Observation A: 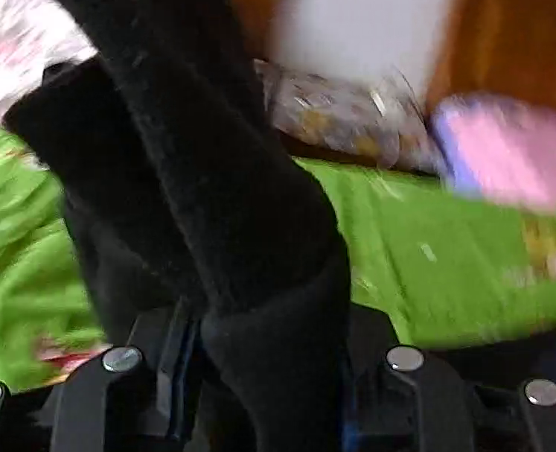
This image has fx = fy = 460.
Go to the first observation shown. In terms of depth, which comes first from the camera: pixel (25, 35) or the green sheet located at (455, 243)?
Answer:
The green sheet located at (455, 243).
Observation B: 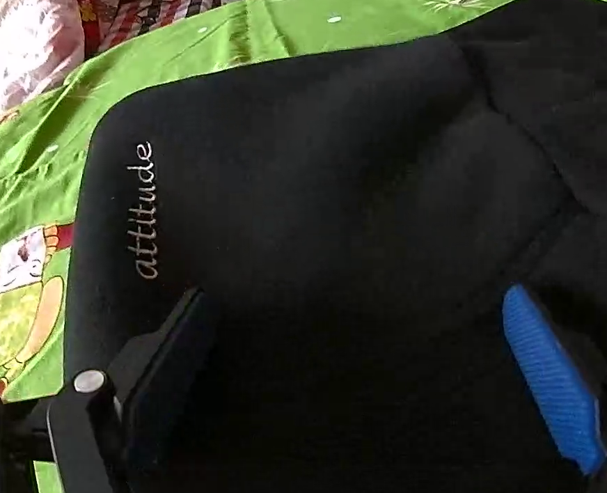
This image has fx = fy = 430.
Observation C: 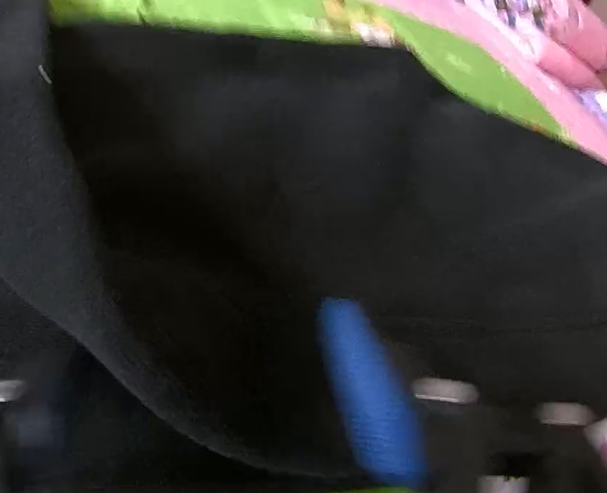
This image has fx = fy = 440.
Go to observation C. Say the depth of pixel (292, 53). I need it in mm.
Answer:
264 mm.
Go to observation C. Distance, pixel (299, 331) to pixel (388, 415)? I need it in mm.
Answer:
74 mm.
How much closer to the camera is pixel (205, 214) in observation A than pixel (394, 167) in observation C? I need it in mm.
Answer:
173 mm.
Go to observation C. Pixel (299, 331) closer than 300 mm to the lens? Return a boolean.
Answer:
True
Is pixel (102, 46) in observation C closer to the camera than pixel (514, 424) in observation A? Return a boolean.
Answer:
False
